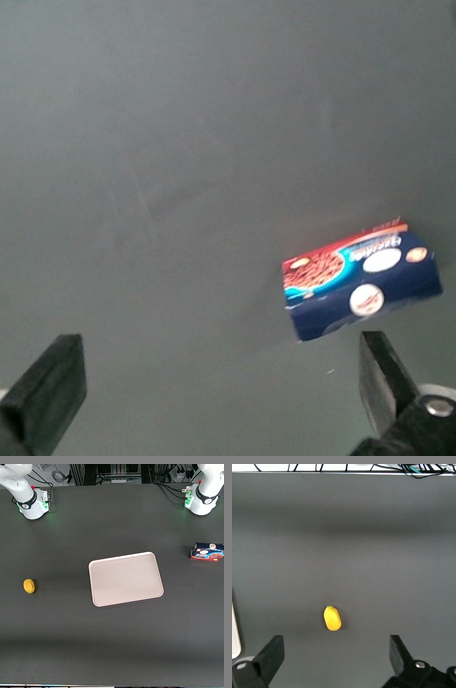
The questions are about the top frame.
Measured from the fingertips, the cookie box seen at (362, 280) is 333 mm away.
